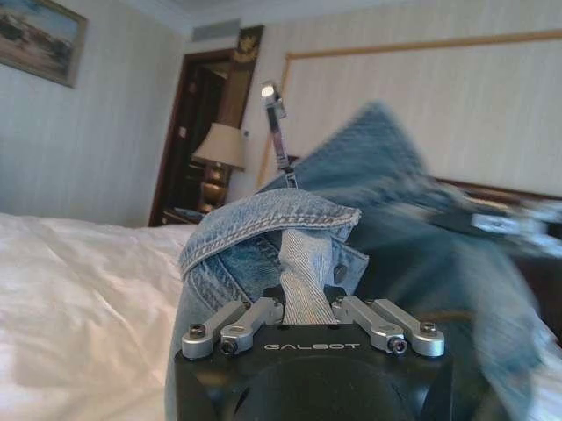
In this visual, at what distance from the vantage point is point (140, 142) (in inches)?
138.87

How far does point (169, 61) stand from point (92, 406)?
3.762m

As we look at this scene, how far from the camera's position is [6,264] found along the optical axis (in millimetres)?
813

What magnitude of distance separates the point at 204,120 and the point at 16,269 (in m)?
3.133

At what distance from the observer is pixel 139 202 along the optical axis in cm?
363.3

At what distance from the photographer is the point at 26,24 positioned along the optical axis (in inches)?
104.50

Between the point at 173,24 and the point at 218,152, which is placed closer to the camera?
the point at 218,152

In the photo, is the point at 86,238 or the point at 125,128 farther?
the point at 125,128

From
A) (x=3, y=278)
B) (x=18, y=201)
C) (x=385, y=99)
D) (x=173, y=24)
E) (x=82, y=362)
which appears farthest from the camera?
(x=173, y=24)

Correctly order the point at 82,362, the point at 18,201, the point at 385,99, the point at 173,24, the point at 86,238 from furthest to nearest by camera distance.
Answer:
the point at 173,24 > the point at 18,201 > the point at 385,99 > the point at 86,238 > the point at 82,362

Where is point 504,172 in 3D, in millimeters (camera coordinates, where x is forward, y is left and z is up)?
(1768, -1142, 217)

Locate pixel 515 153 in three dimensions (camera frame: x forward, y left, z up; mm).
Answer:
(1745, -1186, 312)

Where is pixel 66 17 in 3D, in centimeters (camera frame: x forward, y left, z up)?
(283.5, 178.4, 162.4)

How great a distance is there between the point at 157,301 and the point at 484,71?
2.013 m

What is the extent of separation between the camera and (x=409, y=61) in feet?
6.983

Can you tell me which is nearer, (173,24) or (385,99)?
(385,99)

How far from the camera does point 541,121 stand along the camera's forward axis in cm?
169.6

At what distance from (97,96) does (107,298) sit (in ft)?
9.813

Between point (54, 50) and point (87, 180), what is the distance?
1104mm

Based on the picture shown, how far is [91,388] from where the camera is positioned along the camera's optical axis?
0.483m

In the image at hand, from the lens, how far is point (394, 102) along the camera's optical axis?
7.079ft

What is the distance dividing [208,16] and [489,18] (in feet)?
8.447

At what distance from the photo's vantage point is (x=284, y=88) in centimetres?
270.1
